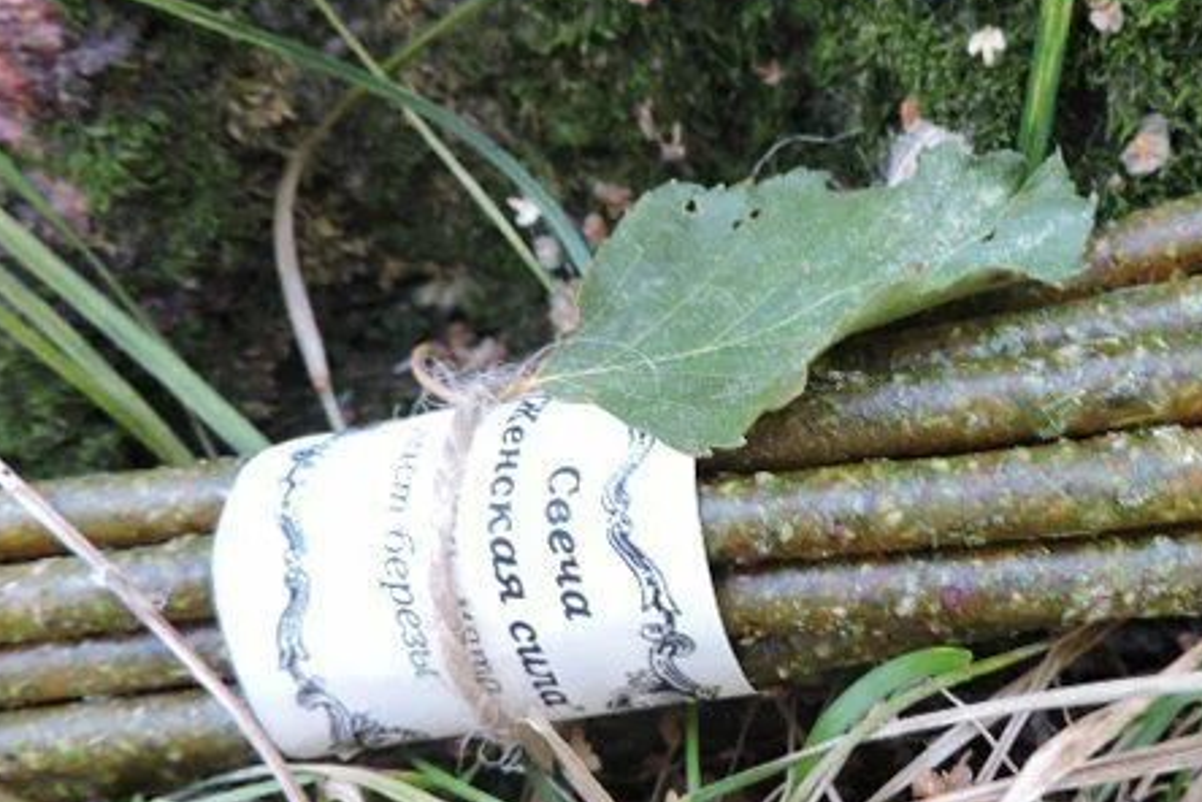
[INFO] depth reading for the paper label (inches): 6.9
